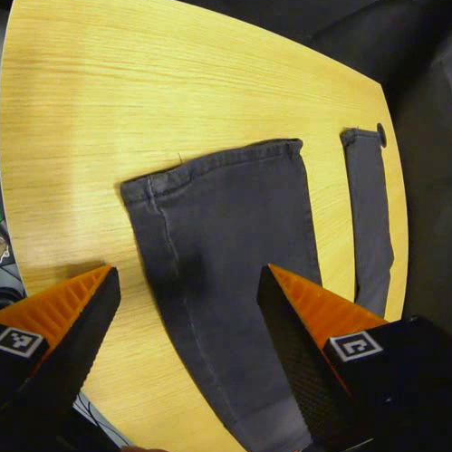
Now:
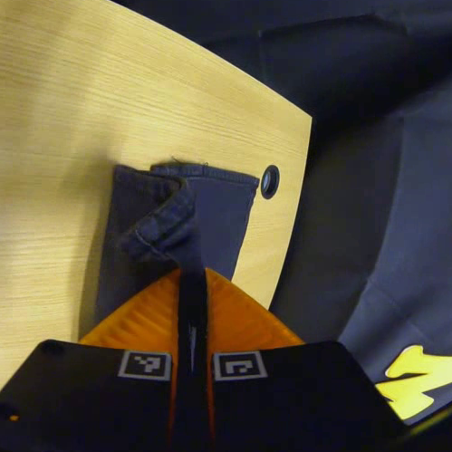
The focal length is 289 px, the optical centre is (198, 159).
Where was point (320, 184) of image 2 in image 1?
[408, 128]
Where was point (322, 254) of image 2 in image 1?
[432, 179]
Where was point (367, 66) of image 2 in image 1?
[400, 34]
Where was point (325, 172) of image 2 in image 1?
[408, 120]
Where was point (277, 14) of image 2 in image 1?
[320, 15]
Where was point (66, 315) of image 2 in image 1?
[337, 249]
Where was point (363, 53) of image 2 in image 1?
[393, 26]
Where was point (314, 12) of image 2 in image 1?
[346, 5]
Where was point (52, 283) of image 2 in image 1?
[329, 222]
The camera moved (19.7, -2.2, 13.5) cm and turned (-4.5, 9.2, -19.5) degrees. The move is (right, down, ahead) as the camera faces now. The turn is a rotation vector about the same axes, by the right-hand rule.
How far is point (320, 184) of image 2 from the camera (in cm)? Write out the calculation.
In image 1: (408, 128)
Lens distortion: too large to triangulate
Estimated depth ≈ 51.8 cm
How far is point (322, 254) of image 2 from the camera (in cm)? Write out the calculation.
In image 1: (432, 179)
Lens distortion: too large to triangulate
Estimated depth ≈ 48.7 cm
